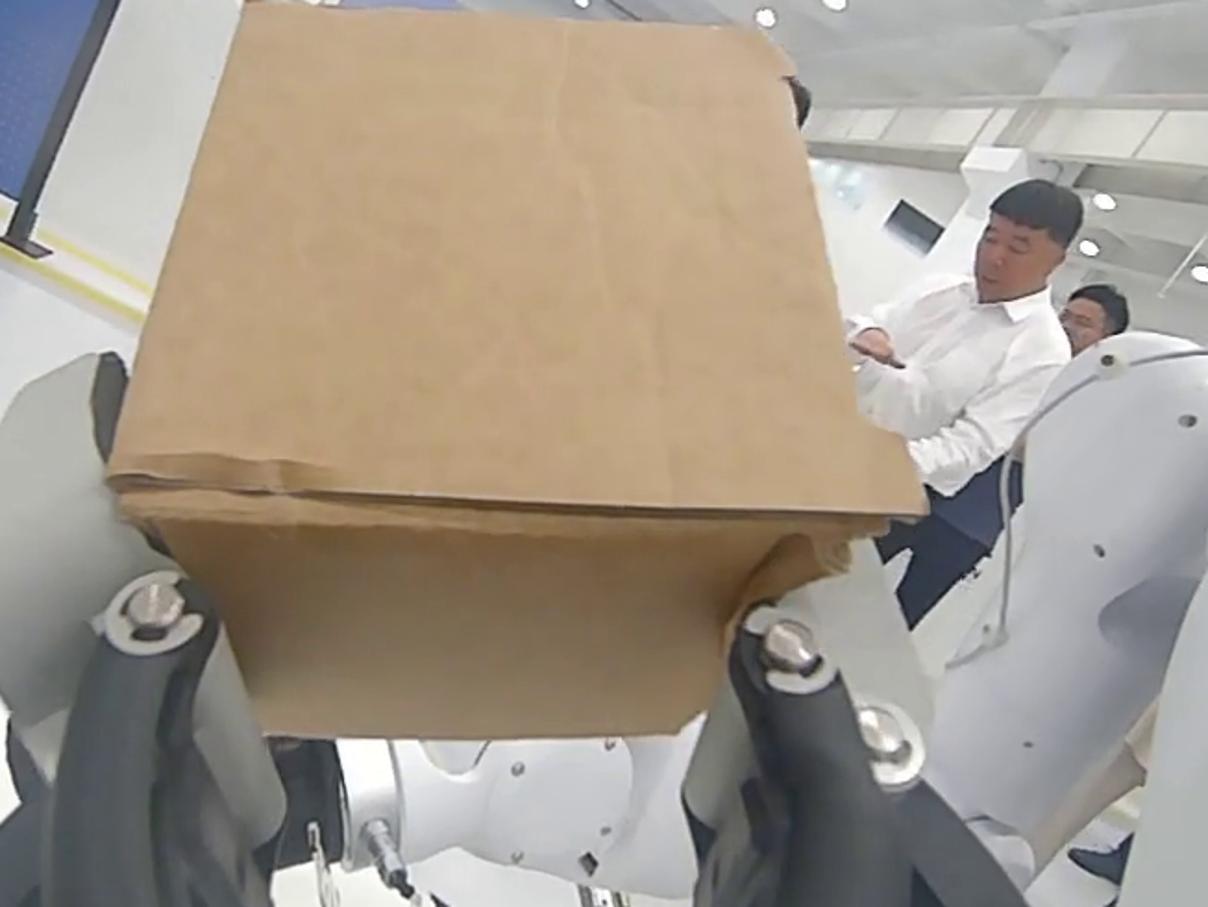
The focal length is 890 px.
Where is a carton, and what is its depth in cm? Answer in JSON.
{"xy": [498, 311], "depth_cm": 9.8}
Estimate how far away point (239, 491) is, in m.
0.085
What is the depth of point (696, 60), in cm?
12.4
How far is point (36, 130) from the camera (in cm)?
289.6
